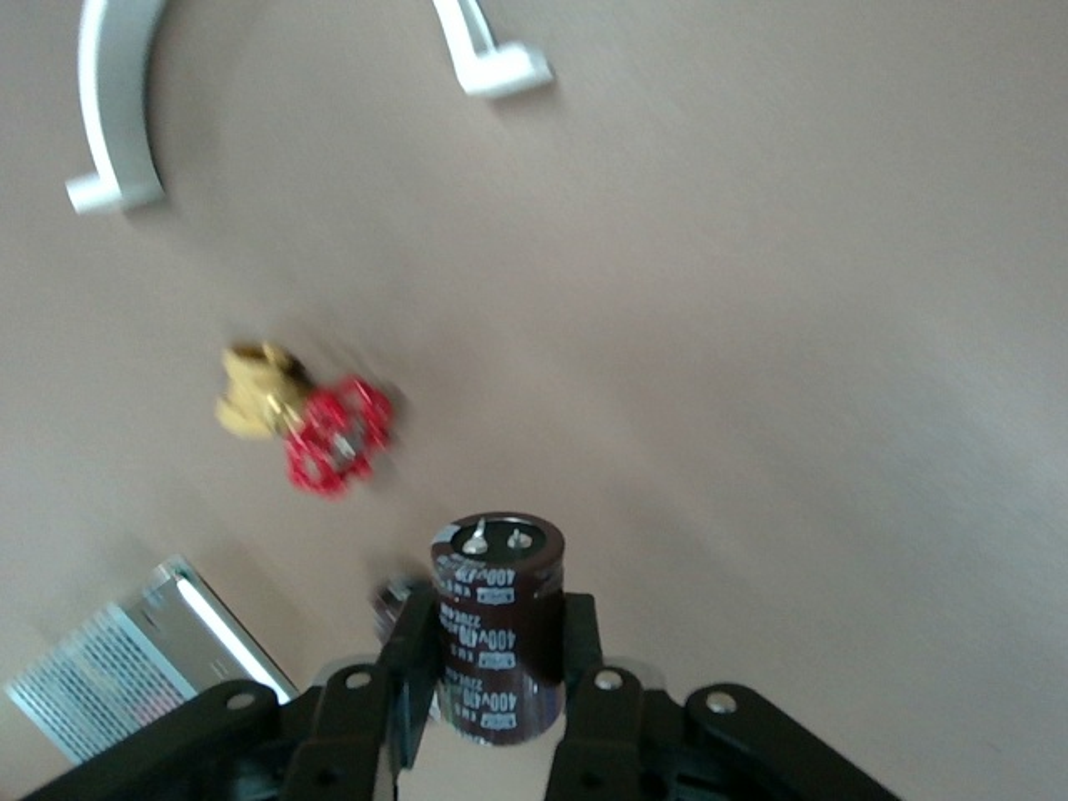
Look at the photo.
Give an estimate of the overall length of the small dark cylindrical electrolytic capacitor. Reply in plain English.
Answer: Roughly 0.052 metres at its longest.
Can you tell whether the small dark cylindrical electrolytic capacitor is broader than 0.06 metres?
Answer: no
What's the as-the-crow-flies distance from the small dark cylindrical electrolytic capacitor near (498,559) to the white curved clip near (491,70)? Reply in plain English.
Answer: Roughly 0.162 metres.
